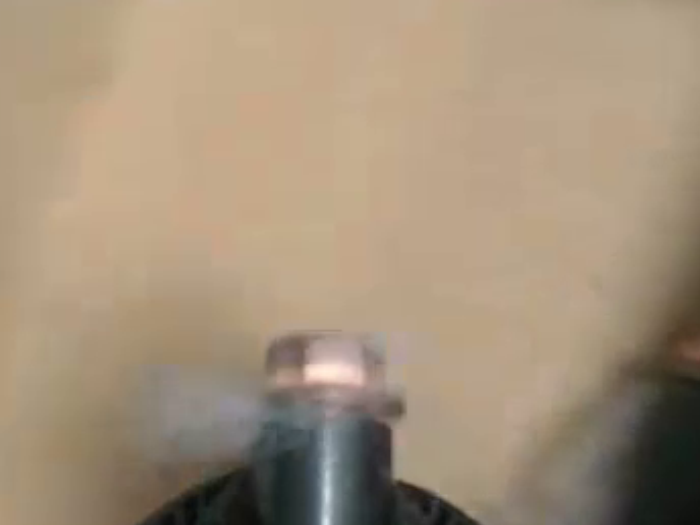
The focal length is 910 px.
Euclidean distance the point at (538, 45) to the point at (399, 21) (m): 0.026
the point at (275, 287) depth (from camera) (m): 0.167
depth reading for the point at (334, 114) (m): 0.166
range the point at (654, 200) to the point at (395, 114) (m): 0.047
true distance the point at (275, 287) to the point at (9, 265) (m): 0.056
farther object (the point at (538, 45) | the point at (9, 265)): point at (9, 265)
